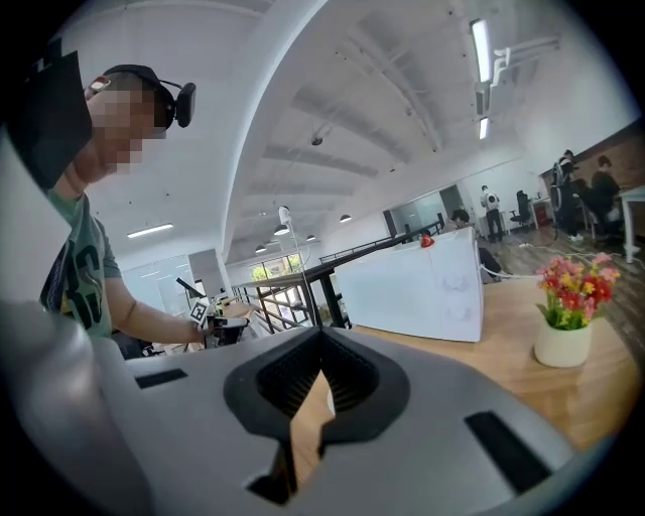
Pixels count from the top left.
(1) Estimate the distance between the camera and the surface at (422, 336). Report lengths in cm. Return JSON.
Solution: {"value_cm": 35.4}
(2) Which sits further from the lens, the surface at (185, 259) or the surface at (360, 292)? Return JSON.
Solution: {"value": "surface at (185, 259)"}
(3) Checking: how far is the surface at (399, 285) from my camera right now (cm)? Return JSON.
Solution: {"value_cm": 39.2}
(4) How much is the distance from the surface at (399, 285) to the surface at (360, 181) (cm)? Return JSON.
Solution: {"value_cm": 673.2}
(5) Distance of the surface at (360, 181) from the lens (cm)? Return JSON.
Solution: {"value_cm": 610.8}
